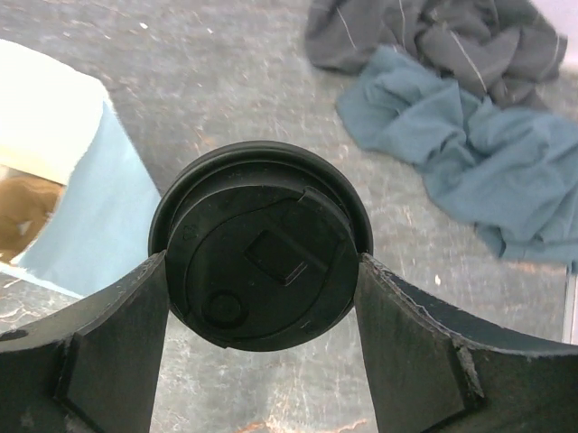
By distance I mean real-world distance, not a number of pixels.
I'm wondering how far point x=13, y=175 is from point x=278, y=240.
43.1 cm
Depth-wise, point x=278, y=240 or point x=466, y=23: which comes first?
Point x=278, y=240
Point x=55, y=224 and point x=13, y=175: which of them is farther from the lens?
Point x=13, y=175
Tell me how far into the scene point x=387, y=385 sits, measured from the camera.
10.5 cm
